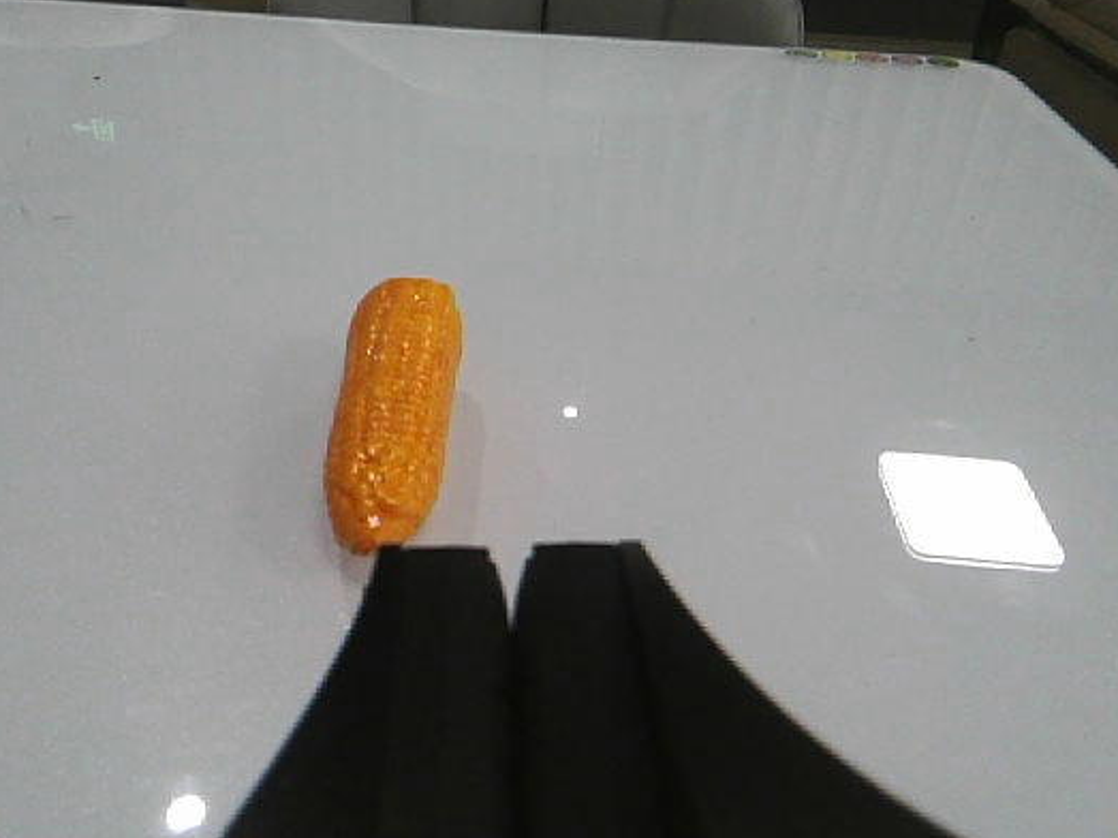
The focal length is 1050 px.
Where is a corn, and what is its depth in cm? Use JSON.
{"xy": [405, 343], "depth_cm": 37.6}
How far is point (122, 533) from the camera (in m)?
0.348
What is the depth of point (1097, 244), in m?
0.579
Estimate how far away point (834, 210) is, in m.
0.600
